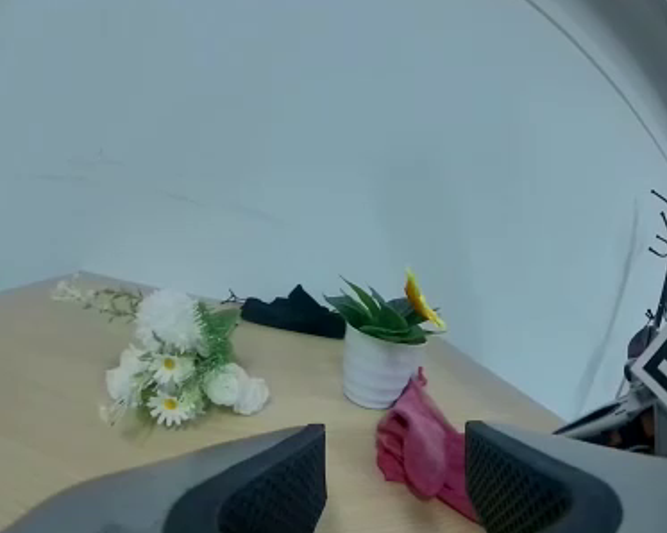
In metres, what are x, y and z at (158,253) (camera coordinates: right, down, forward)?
(-0.423, -0.038, 0.625)

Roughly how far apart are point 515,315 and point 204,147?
3.480ft

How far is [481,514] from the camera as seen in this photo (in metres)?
0.06

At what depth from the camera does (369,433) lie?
257mm

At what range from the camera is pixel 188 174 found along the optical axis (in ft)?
2.02

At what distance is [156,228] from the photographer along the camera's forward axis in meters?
0.62

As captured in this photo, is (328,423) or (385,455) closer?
(385,455)

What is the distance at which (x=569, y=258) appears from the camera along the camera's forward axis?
814 mm

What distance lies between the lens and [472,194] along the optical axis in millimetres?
724

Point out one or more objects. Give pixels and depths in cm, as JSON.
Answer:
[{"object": "towel", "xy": [422, 446], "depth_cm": 18.4}]

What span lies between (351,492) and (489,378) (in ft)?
1.43

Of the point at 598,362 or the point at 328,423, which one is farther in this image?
the point at 598,362

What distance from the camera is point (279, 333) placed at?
518 millimetres

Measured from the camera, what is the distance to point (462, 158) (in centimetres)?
70.7

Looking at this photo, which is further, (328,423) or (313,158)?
(313,158)

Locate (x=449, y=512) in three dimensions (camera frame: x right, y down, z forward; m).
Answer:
(0.084, 0.198, 0.152)

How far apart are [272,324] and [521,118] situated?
981 millimetres

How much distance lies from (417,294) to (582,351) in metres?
1.24
